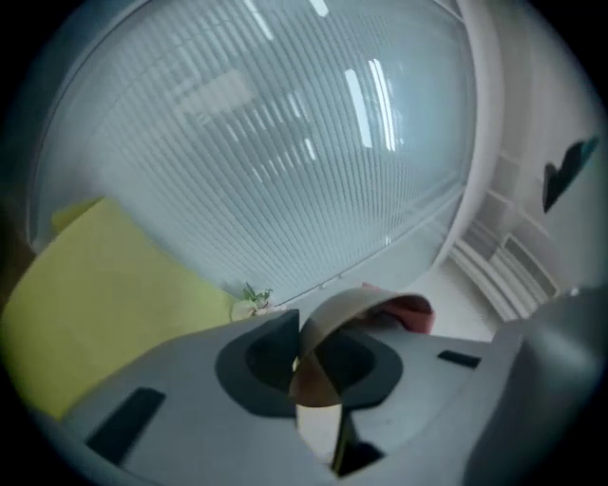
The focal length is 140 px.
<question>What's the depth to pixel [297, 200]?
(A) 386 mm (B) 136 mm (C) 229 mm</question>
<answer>(A) 386 mm</answer>
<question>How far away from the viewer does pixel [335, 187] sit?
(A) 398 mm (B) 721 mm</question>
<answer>(A) 398 mm</answer>
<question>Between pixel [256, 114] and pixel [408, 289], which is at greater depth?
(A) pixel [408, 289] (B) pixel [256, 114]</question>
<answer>(A) pixel [408, 289]</answer>
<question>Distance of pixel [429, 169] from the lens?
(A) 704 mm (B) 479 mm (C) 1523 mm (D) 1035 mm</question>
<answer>(B) 479 mm</answer>
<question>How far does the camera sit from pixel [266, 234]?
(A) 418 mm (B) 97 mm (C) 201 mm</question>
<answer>(A) 418 mm</answer>
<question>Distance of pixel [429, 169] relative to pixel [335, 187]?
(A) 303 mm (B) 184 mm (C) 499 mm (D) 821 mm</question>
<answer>(C) 499 mm</answer>
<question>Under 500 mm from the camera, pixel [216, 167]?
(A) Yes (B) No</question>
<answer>(A) Yes</answer>
